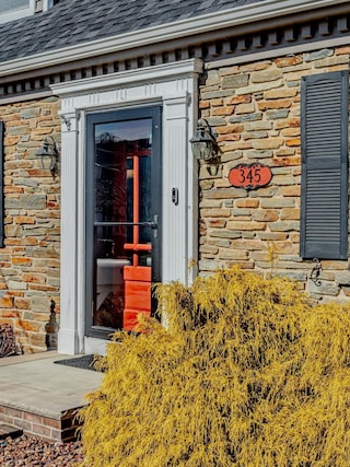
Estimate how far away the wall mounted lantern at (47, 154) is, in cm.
645.7
